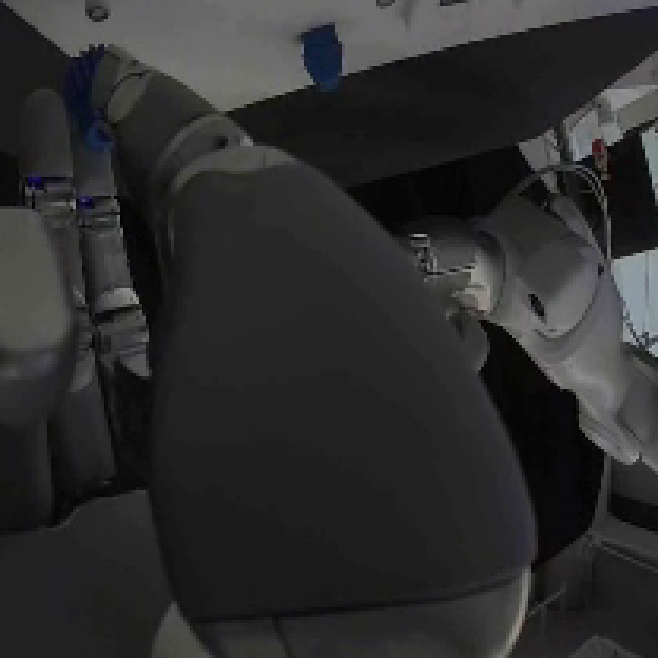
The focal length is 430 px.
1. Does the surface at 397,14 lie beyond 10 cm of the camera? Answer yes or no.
Yes
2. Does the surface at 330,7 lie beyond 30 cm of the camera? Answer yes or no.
No
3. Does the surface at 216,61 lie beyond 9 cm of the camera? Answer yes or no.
Yes
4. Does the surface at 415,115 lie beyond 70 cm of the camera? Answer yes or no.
No
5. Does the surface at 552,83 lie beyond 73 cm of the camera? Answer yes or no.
No
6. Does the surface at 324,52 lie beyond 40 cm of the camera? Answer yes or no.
No
